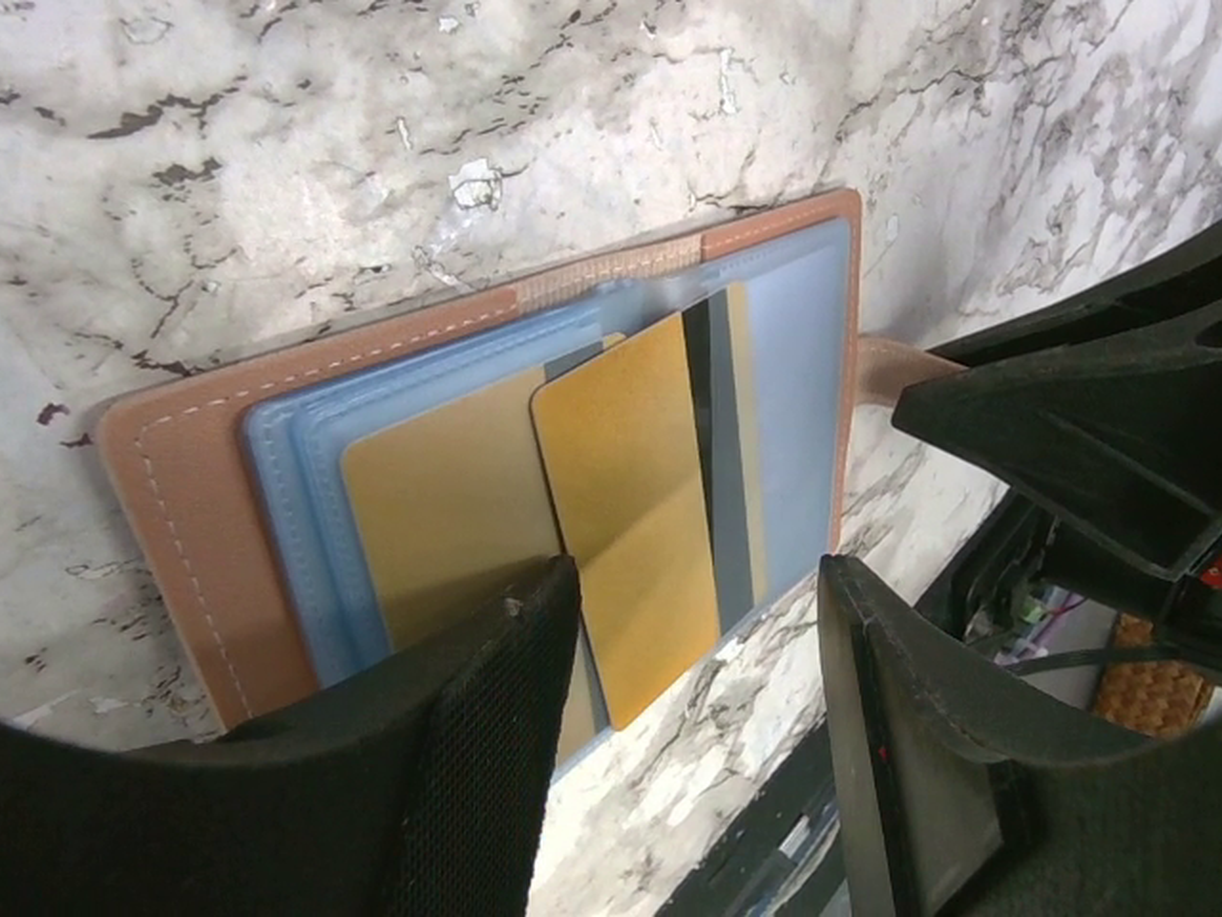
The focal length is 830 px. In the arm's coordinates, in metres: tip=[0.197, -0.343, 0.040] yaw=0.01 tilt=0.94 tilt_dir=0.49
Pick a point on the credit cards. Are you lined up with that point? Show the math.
Credit cards: pixel (631, 507)
Where the gripper would land if lowered vertically: (613, 531)
Offset right in the image ≈ 0.005 m
Offset up in the image ≈ 0.003 m
Image right, in the arm's axes = (cos(yaw), sin(yaw)) = (cos(0.01), sin(0.01)) = (1.000, 0.010)
Image up, in the arm's axes = (-sin(yaw), cos(yaw)) = (-0.010, 1.000)
Move = offset right × image right + offset up × image up = 0.005 × (1.000, 0.010) + 0.003 × (-0.010, 1.000) = (0.005, 0.003) m
Target = tip + move = (0.197, -0.343) + (0.005, 0.003) = (0.202, -0.340) m
Distance to move = √(0.005² + 0.003²) = 0.006 m
Lined up (within 0.02 m)? 0.006 < 0.02, so yes
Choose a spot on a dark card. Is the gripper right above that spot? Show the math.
Dark card: pixel (699, 383)
Where the gripper would land if lowered vertically: (613, 531)
Offset right in the image ≈ 0.026 m
Offset up in the image ≈ 0.023 m
Image right, in the arm's axes = (cos(yaw), sin(yaw)) = (cos(0.01), sin(0.01)) = (1.000, 0.010)
Image up, in the arm's axes = (-sin(yaw), cos(yaw)) = (-0.010, 1.000)
Move = offset right × image right + offset up × image up = 0.026 × (1.000, 0.010) + 0.023 × (-0.010, 1.000) = (0.026, 0.023) m
Target = tip + move = (0.197, -0.343) + (0.026, 0.023) = (0.223, -0.320) m
Distance to move = √(0.026² + 0.023²) = 0.035 m
Lined up (within 0.02 m)? 0.035 ≥ 0.02, so no
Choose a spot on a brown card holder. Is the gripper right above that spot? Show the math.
Brown card holder: pixel (178, 516)
Where the gripper would land if lowered vertically: (613, 531)
Offset right in the image ≈ -0.067 m
Offset up in the image ≈ 0.034 m
Image right, in the arm's axes = (cos(yaw), sin(yaw)) = (cos(0.01), sin(0.01)) = (1.000, 0.010)
Image up, in the arm's axes = (-sin(yaw), cos(yaw)) = (-0.010, 1.000)
Move = offset right × image right + offset up × image up = -0.067 × (1.000, 0.010) + 0.034 × (-0.010, 1.000) = (-0.067, 0.033) m
Target = tip + move = (0.197, -0.343) + (-0.067, 0.033) = (0.130, -0.310) m
Distance to move = √((-0.067)² + 0.033²) = 0.075 m
Lined up (within 0.02 m)? 0.075 ≥ 0.02, so no
